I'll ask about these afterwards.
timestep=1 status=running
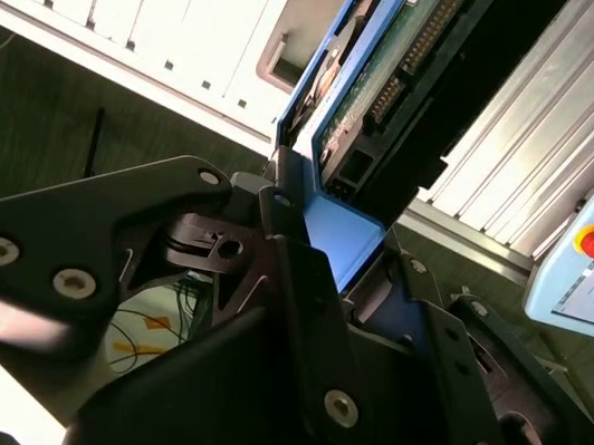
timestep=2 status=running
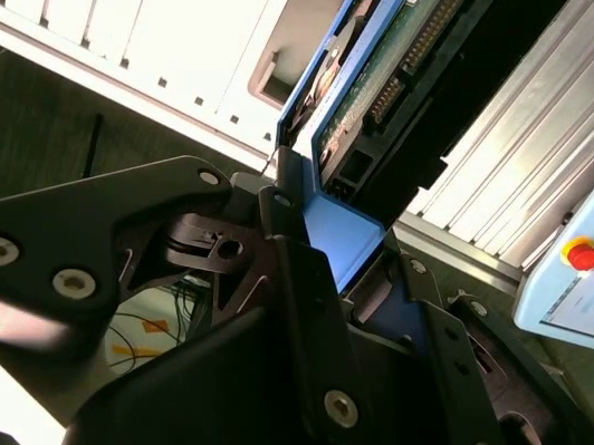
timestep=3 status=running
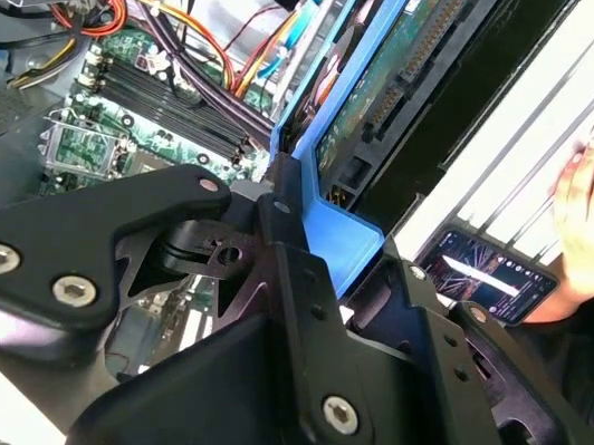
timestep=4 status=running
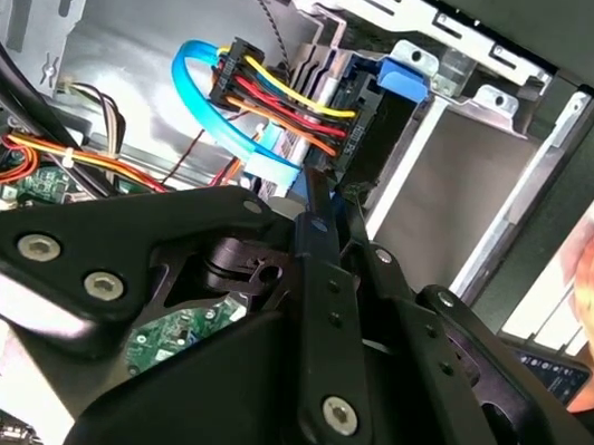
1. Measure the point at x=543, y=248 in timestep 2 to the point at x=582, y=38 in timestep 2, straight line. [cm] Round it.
24 centimetres
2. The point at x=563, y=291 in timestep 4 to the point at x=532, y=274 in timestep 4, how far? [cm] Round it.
28 centimetres
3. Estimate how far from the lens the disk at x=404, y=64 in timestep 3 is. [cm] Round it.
12 centimetres
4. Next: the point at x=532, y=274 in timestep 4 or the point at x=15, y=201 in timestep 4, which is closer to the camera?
the point at x=532, y=274 in timestep 4
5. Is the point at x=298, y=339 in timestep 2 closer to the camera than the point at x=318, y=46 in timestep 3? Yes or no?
yes
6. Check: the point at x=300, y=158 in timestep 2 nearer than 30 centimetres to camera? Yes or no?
yes
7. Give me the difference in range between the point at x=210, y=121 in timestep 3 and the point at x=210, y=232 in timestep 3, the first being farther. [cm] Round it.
29 centimetres
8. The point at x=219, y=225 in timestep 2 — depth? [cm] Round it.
11 centimetres
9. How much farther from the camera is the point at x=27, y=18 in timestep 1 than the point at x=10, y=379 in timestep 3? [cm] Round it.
36 centimetres
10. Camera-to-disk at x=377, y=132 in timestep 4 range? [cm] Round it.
16 centimetres
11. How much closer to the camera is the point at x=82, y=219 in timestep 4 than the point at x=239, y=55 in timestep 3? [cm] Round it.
31 centimetres
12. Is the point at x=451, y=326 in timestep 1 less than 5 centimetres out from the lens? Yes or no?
no
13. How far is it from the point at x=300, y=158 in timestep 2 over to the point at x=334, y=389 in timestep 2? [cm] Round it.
10 centimetres
